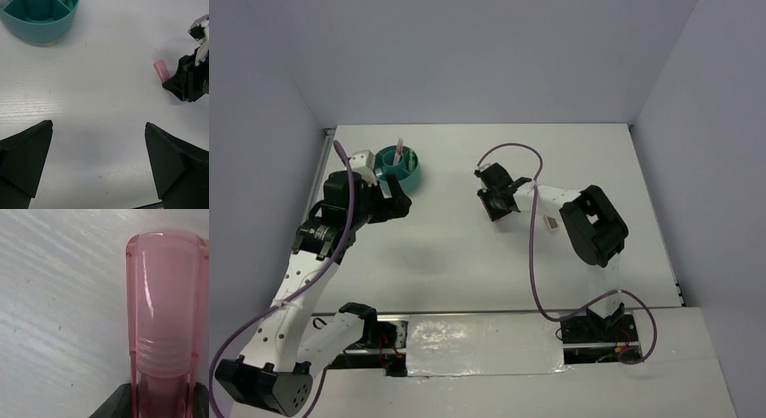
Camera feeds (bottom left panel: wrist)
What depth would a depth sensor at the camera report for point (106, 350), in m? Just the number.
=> 0.144
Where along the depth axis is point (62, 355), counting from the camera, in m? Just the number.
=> 0.148
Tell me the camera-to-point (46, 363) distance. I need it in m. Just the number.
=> 0.150
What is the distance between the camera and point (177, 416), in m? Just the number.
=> 0.138
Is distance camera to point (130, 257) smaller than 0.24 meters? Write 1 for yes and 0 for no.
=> 1
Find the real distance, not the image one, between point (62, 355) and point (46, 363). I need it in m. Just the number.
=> 0.007
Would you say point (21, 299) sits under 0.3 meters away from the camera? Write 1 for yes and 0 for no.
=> 1
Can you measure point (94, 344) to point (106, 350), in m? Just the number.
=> 0.005
